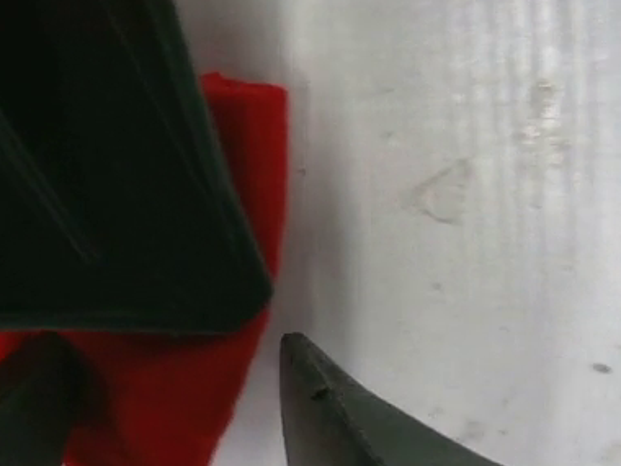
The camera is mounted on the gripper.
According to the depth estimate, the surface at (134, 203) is 3.8 in from the camera.
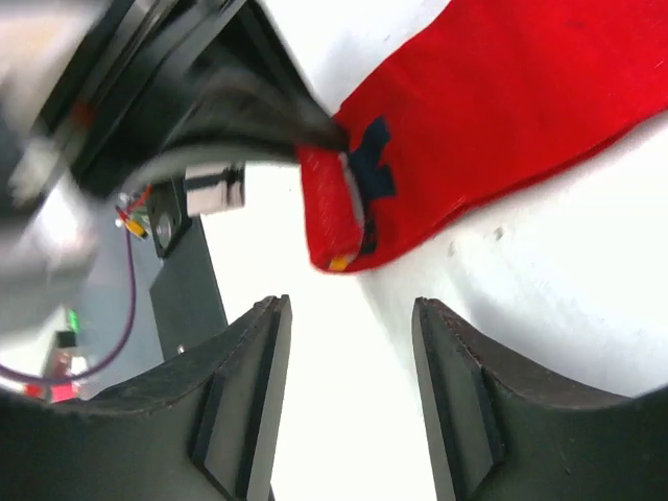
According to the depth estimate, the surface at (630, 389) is 5.2 in from the camera.
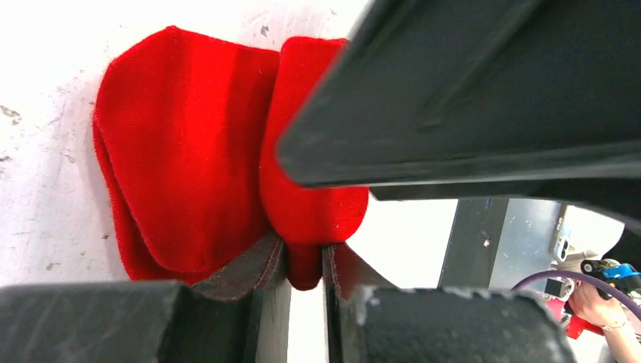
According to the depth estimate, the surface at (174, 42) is 3.9 in from the camera.
